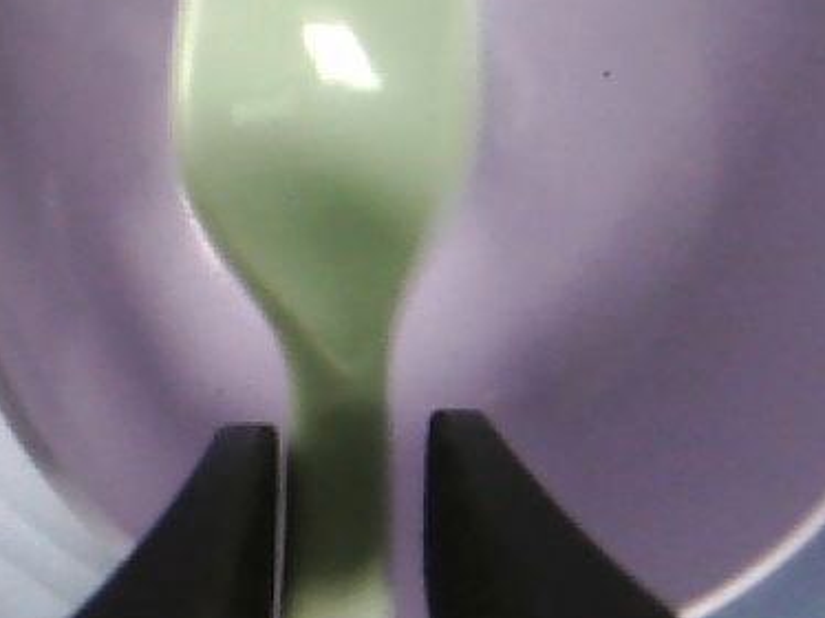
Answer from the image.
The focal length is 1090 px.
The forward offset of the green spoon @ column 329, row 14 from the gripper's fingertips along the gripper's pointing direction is 2.8 centimetres.
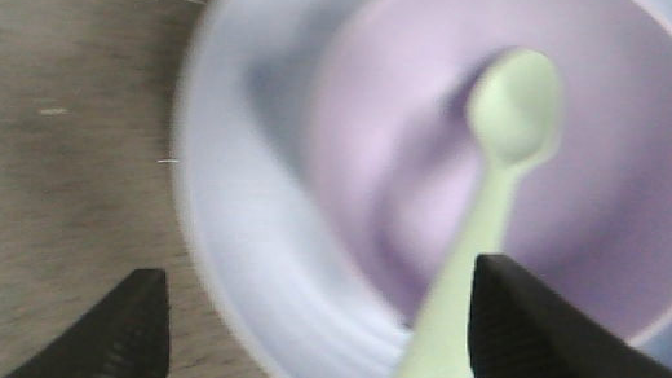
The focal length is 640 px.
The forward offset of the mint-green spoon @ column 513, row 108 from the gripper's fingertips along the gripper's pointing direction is 13.9 centimetres.
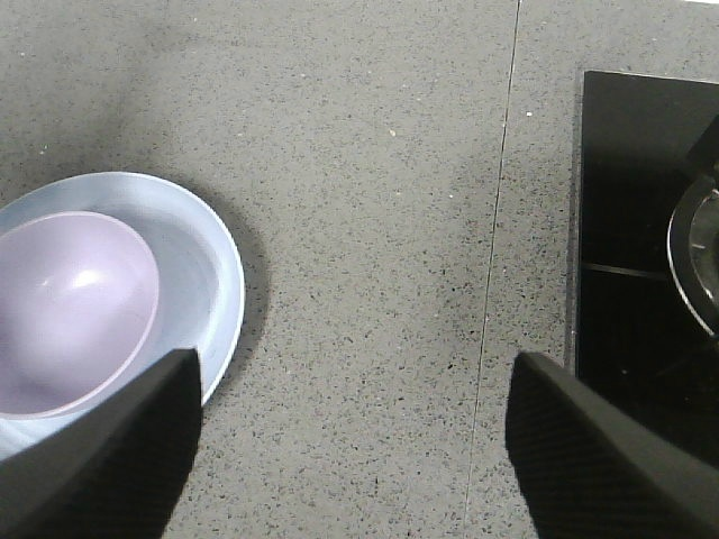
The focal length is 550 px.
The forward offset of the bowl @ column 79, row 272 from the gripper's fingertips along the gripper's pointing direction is 27.6 centimetres.
